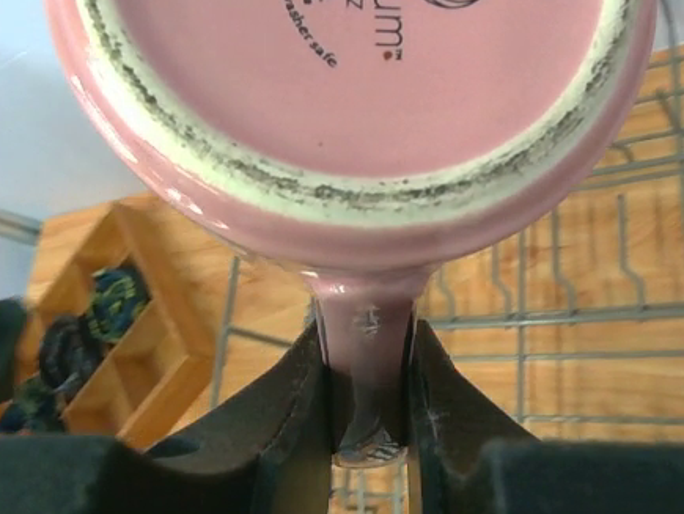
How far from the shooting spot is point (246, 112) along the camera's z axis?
78 millimetres

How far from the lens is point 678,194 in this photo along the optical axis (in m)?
0.397

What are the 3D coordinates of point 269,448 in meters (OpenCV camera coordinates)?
(-0.009, 0.023, 0.075)

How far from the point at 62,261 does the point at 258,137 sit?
87.9 centimetres

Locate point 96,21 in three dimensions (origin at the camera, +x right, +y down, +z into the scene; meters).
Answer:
(-0.030, -0.029, 0.078)

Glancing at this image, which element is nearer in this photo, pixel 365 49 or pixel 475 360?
pixel 365 49

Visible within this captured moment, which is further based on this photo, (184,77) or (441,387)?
(441,387)

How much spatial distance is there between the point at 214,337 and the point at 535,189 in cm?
59.1

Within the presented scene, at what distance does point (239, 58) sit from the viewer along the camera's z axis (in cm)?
7.9

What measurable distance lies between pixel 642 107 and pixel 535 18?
404mm

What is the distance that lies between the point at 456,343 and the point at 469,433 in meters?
0.397

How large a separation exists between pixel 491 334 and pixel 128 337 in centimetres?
38.9

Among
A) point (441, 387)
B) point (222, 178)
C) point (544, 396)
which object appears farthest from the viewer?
point (544, 396)

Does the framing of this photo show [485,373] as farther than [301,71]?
Yes

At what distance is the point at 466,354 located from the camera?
0.460 meters

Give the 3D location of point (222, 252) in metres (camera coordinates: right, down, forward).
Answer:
(-0.127, -0.005, 0.673)

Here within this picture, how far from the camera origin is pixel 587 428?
0.392 m

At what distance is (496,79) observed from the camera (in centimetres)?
7.9

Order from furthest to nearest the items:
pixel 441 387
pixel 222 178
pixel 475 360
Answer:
pixel 475 360, pixel 441 387, pixel 222 178

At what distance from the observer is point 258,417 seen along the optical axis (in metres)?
0.088

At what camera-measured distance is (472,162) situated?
3.05 inches

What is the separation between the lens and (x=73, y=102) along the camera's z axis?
1.990 ft
